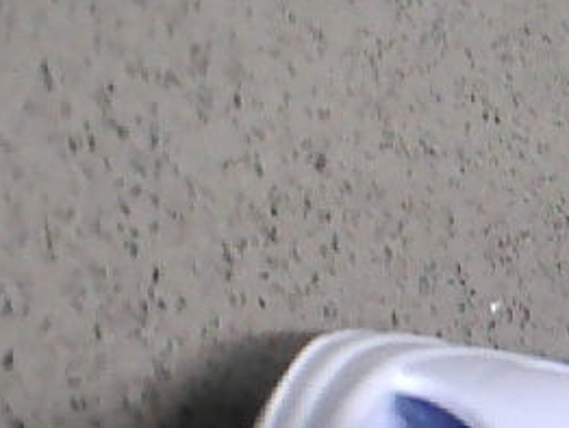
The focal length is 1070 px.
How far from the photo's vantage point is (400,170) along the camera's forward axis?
24.0 centimetres

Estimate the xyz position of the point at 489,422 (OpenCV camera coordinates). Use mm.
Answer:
(32, 33, 167)

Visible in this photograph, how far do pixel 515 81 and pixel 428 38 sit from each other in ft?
0.116

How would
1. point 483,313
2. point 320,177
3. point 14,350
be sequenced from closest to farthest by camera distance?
point 14,350 → point 320,177 → point 483,313

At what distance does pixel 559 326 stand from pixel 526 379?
0.287 feet

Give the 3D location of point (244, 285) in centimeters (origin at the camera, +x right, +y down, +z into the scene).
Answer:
(-0.7, 1.3, 19.7)

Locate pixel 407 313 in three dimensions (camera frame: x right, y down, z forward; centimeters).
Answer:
(2.6, 2.1, 22.5)

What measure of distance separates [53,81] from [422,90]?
10.2 centimetres

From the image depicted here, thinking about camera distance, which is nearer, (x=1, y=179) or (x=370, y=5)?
(x=1, y=179)

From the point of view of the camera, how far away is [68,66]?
18.8 centimetres

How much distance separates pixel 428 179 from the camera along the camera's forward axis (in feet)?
0.808

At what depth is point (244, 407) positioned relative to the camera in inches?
7.38

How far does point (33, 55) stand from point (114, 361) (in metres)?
0.053

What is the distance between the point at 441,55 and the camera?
0.268m

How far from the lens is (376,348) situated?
17.4cm

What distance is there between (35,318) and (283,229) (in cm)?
5.7

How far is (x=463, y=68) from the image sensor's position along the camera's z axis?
272 mm

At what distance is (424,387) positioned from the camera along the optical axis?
171 mm

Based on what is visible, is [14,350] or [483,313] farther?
[483,313]

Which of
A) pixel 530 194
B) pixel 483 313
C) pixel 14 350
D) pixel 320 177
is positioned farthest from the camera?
pixel 530 194

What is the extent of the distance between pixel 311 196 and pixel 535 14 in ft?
0.414

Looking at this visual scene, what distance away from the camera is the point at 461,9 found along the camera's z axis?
28.1 cm
